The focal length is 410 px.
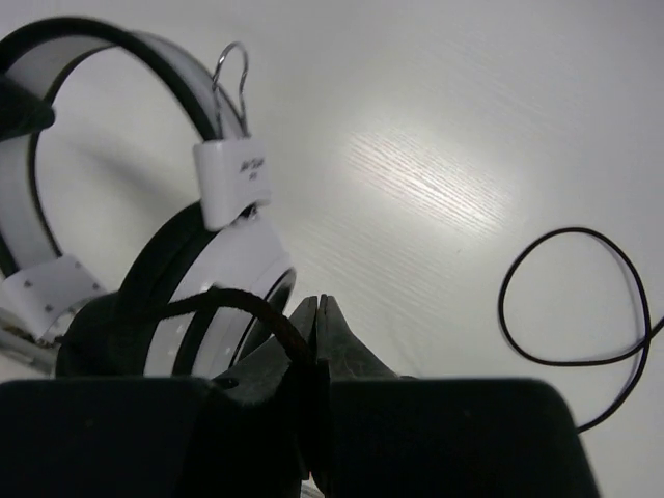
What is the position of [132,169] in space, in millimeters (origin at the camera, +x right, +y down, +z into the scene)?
(-176, -72, 355)

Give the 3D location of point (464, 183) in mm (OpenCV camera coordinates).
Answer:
(122, -65, 384)

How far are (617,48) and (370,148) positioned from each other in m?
0.262

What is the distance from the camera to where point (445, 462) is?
0.030m

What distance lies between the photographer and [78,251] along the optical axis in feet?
1.162

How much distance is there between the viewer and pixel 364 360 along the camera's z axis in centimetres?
8.7

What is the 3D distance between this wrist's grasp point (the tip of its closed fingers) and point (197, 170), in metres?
0.072

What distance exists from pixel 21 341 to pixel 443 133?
0.420m

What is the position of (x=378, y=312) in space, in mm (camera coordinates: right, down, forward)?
(41, 57, 383)

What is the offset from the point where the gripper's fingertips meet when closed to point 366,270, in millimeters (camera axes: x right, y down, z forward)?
(36, -2, 231)

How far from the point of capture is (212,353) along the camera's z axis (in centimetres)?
17.6

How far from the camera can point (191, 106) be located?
0.539 feet

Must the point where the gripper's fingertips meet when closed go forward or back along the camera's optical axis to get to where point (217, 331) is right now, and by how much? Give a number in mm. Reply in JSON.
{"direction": "forward", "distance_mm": 26}

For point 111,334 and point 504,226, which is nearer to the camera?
point 111,334

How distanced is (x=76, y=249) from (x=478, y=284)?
36.6 centimetres

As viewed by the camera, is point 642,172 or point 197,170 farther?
point 642,172

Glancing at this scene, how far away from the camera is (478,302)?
1.286 feet

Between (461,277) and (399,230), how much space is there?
7.4 cm

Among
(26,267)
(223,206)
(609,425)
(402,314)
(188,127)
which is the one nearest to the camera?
(223,206)

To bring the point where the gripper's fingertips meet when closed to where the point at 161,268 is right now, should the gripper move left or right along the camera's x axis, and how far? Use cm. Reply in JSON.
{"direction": "left", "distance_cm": 6.3}

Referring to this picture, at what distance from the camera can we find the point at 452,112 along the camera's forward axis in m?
0.379

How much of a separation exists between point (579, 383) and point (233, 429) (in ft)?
1.512

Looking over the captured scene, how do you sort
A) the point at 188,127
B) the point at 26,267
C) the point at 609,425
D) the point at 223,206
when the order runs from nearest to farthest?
the point at 223,206 → the point at 26,267 → the point at 188,127 → the point at 609,425

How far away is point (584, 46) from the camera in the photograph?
38.8 centimetres

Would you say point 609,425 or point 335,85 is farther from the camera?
point 609,425

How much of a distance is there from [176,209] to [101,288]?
0.131 metres

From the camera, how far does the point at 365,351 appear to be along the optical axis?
0.093m
